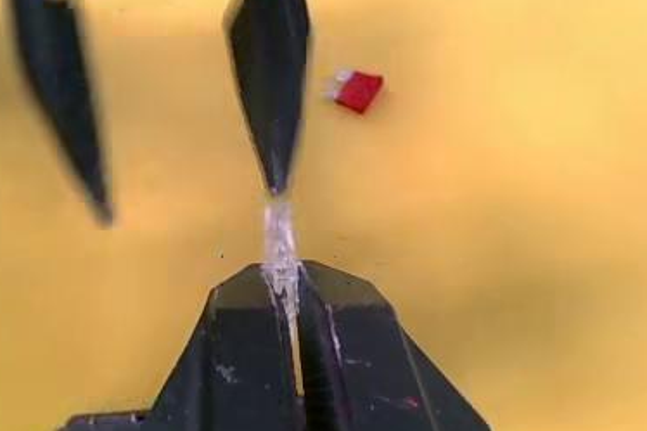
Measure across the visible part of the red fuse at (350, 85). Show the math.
True span ≈ 1.8 cm
Edges: (334, 78), (375, 98)
Span in pixels = √((375 − 334)² + (98 − 78)²) = 46 px
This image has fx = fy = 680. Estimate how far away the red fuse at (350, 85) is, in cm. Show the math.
Distance = focal length × true span / span in pixels = 680 × 1.8 / 46 = 26.6 cm
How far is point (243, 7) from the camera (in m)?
0.168
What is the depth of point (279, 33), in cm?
16.0
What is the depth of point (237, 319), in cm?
7.4
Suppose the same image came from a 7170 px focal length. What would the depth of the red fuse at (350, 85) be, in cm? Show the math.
Distance = focal length × true span / span in pixels = 7170 × 1.8 / 46 = 280.6 cm
